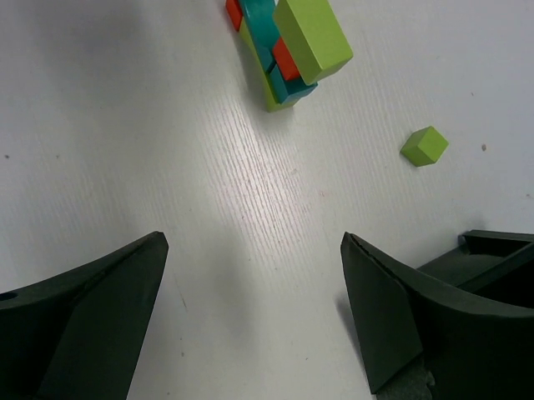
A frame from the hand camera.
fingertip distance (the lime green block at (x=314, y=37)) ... 0.124 meters
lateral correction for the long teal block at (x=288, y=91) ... right
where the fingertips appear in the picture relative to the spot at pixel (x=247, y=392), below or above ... above
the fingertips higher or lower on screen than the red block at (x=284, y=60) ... lower
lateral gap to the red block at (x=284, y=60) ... right 0.017 meters
